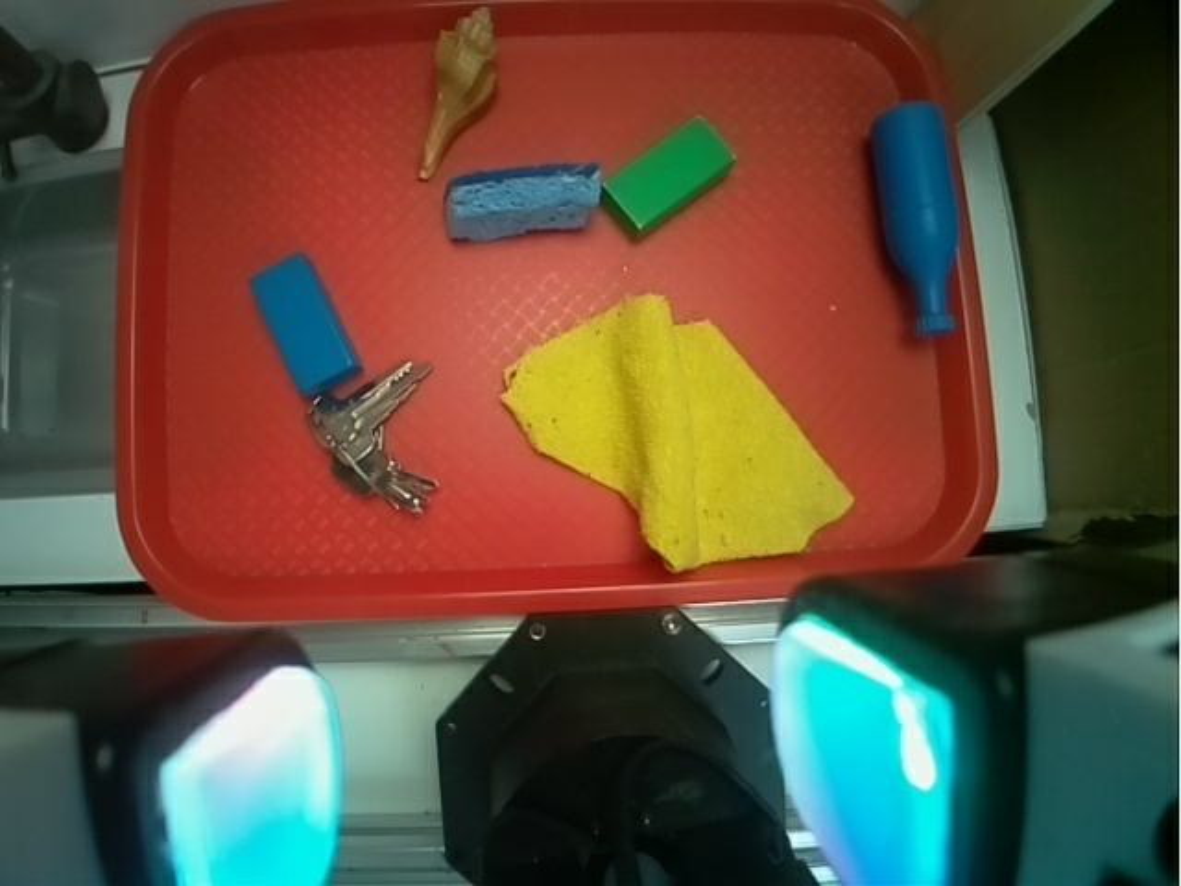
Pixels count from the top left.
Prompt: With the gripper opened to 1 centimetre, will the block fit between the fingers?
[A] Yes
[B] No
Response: B

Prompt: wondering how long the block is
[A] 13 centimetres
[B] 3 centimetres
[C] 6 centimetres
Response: C

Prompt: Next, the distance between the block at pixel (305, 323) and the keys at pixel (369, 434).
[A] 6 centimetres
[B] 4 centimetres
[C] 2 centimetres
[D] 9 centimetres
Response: A

